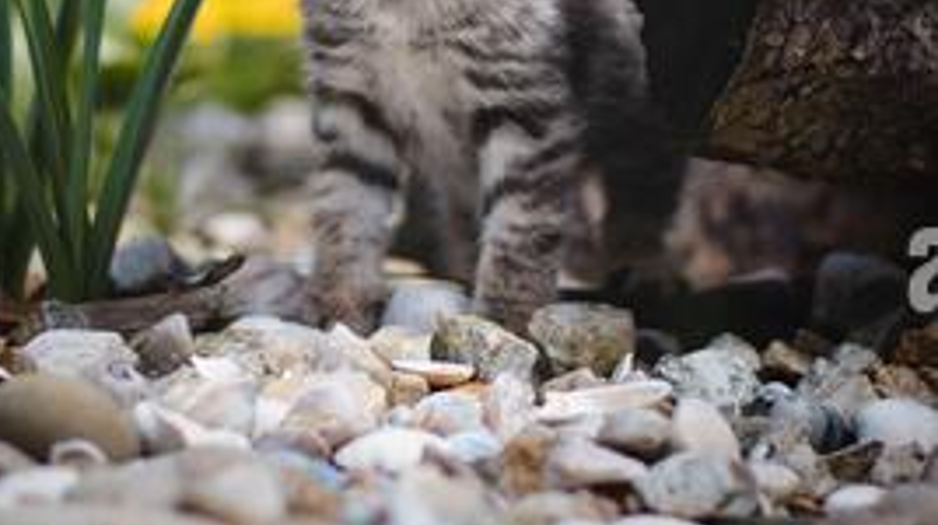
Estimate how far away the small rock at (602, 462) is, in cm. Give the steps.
Endpoints: (552, 446), (636, 484)
Real size ≈ 1.9 cm
Size in the image = √((636 - 552)² + (484 - 446)²) = 92 px
Focal length ≈ 2700 px
Depth = focal length × real size / size in the image = 2700 × 1.9 / 92 = 55.8 cm
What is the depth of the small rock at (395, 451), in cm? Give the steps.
Endpoints: (337, 451), (434, 451)
Real size ≈ 2.1 cm
Size in the image = 434 - 337 = 97 px
Depth = focal length × real size / size in the image = 2700 × 2.1 / 97 = 58.5 cm
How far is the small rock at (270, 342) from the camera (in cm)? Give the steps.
Endpoints: (206, 338), (317, 360)
Real size ≈ 2.8 cm
Size in the image = √((317 - 206)² + (360 - 338)²) = 113 px
Depth = focal length × real size / size in the image = 2700 × 2.8 / 113 = 66.9 cm
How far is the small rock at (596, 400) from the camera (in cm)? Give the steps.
Endpoints: (536, 413), (672, 387)
Real size ≈ 3.2 cm
Size in the image = √((672 - 536)² + (413 - 387)²) = 138 px
Depth = focal length × real size / size in the image = 2700 × 3.2 / 138 = 62.6 cm
